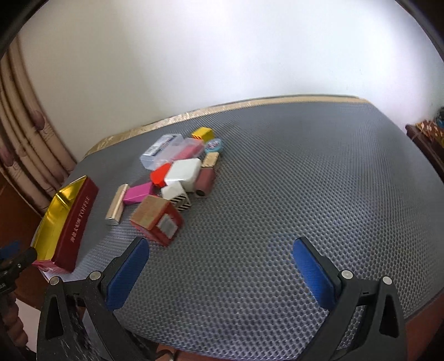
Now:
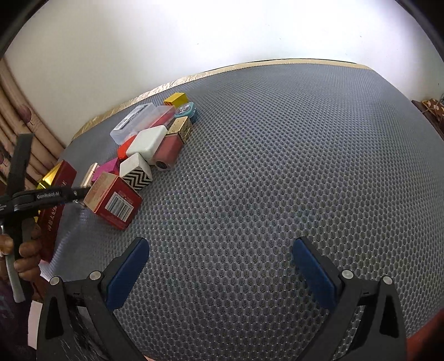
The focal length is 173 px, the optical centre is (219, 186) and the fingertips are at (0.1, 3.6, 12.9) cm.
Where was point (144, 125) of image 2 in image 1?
[175, 154]
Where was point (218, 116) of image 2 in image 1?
[242, 152]
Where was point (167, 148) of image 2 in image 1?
[204, 179]
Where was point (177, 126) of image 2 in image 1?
[210, 160]
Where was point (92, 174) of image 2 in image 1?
[124, 194]
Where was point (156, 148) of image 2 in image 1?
[195, 179]
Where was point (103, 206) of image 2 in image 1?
[155, 225]
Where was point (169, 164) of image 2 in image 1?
[206, 193]
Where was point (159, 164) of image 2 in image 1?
[198, 192]
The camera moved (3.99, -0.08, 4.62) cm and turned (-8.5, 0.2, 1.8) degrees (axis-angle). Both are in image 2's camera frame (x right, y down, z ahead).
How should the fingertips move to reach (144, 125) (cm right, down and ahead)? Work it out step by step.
Same point in image 1: (175, 154)
Lens distortion: too large to triangulate
Depth ≈ 25.8 cm
Right of the camera ≈ -12.7 cm
Down from the camera ≈ -10.4 cm
From the fingertips = (right, down, depth) - fingertips = (-12.7, -10.4, 25.8) - (0.1, 3.6, 12.9) = (-12.8, -14.0, 12.9) cm
Between the fingers? no
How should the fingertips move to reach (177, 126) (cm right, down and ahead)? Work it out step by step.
Same point in image 1: (210, 160)
Lens distortion: too large to triangulate
Depth ≈ 21.2 cm
Right of the camera ≈ -5.6 cm
Down from the camera ≈ -7.9 cm
From the fingertips = (right, down, depth) - fingertips = (-5.6, -7.9, 21.2) - (0.1, 3.6, 12.9) = (-5.7, -11.5, 8.3) cm
Between the fingers? no
